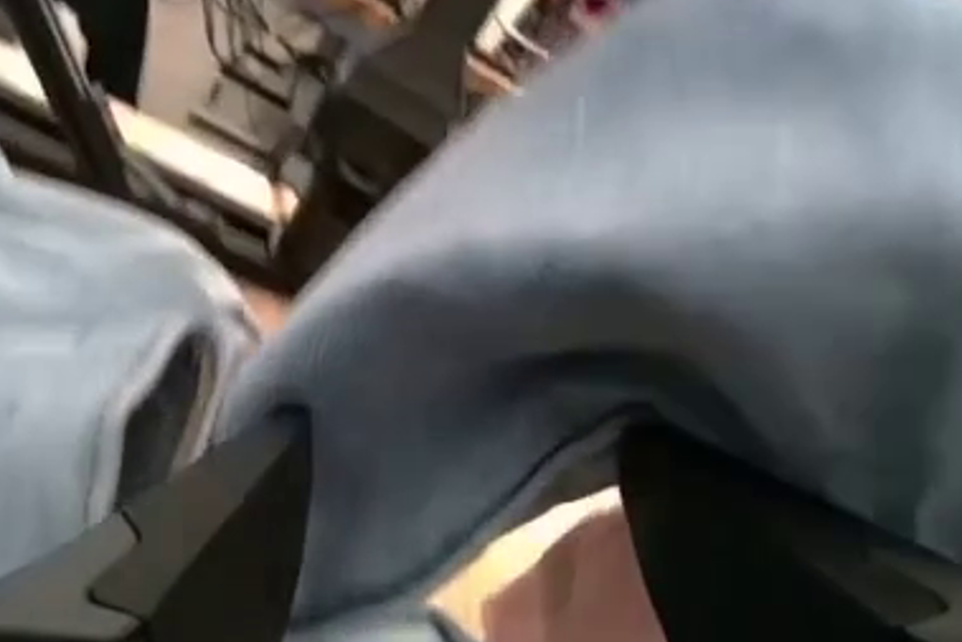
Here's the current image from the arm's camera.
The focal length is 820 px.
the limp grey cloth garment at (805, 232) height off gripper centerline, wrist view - 4 centimeters up
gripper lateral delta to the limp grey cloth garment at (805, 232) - 3 centimeters right
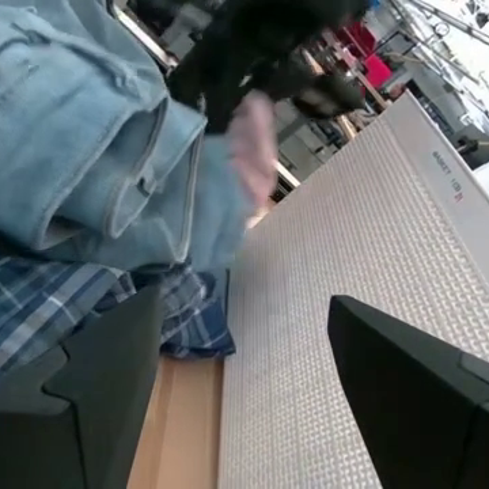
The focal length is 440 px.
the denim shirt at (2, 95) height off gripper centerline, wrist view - 5 centimeters up
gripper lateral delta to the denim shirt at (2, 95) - 8 centimeters left
